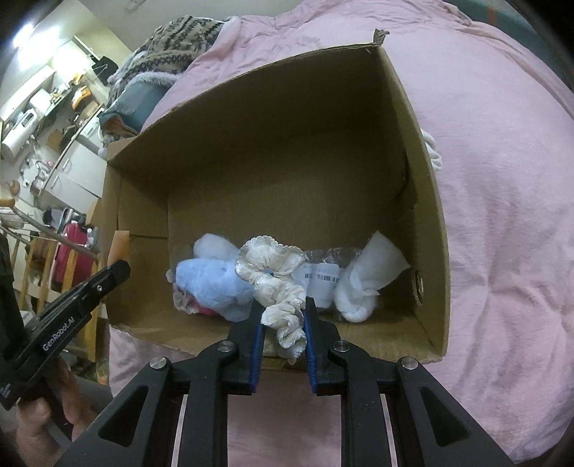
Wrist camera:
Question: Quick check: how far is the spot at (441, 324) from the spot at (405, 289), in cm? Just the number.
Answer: 8

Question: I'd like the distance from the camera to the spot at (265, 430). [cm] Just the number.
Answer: 16

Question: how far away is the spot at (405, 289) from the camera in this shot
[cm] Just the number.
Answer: 16

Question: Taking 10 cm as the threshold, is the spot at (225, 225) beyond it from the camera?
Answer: yes

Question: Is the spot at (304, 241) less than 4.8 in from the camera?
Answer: no

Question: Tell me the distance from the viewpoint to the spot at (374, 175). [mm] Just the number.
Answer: 180

